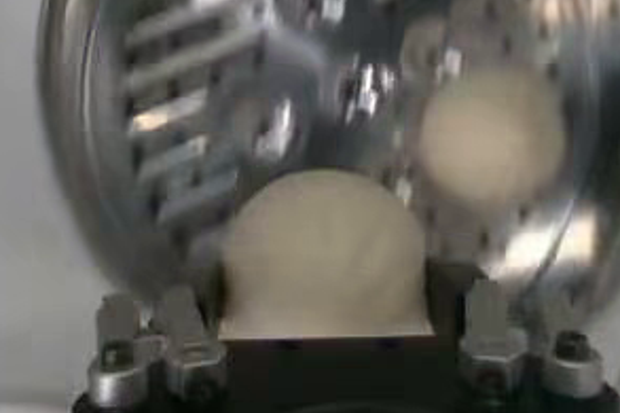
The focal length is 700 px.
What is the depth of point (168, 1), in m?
0.381
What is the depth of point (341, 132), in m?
0.377
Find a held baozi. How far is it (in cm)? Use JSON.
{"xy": [326, 255], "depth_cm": 22.7}
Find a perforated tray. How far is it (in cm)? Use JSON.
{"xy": [261, 85], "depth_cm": 37.8}
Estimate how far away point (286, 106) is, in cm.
37.6
